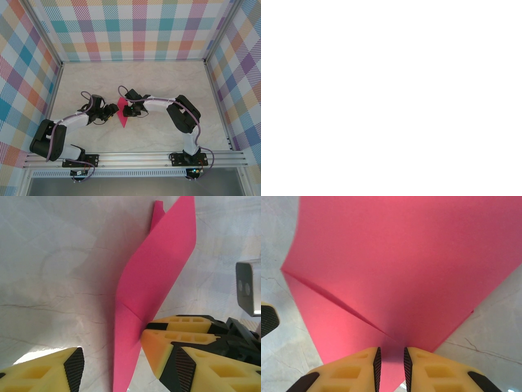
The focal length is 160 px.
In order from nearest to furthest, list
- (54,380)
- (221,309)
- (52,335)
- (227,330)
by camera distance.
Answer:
(54,380) < (52,335) < (227,330) < (221,309)

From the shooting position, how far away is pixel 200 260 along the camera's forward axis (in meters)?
0.238

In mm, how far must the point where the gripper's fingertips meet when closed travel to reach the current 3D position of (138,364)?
100

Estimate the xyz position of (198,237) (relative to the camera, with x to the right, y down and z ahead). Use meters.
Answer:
(0.095, -0.078, 0.215)

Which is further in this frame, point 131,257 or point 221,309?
point 221,309

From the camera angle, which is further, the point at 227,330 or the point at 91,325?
the point at 227,330

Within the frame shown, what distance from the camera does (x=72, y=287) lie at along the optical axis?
0.347 feet

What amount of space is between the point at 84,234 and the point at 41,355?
3.25 inches

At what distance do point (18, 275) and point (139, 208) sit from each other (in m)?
0.103

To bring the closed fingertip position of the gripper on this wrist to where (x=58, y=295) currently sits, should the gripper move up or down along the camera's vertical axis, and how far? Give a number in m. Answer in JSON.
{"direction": "up", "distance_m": 0.035}

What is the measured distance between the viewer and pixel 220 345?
0.377ft

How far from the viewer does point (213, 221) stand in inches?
9.45

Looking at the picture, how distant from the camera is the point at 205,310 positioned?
0.304m

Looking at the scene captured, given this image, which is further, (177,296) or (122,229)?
(177,296)

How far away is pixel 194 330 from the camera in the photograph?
0.510 ft

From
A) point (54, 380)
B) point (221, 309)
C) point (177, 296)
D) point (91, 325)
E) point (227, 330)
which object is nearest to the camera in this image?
point (54, 380)

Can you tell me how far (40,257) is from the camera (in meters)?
0.089

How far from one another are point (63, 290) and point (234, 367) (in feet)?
0.323

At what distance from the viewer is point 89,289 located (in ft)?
0.379

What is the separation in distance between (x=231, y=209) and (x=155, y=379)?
0.315 meters

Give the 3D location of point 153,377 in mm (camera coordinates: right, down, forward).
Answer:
(35, 112, 215)

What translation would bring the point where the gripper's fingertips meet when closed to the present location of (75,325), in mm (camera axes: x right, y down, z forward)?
(-38, -13, 21)

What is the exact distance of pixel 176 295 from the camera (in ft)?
0.685

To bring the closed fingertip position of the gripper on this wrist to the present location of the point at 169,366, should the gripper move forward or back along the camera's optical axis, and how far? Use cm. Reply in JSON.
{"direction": "forward", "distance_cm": 3.2}

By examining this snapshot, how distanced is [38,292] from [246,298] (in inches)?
6.35

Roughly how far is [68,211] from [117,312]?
0.078 m

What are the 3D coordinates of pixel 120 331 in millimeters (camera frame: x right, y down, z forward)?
(-7, 32, 139)
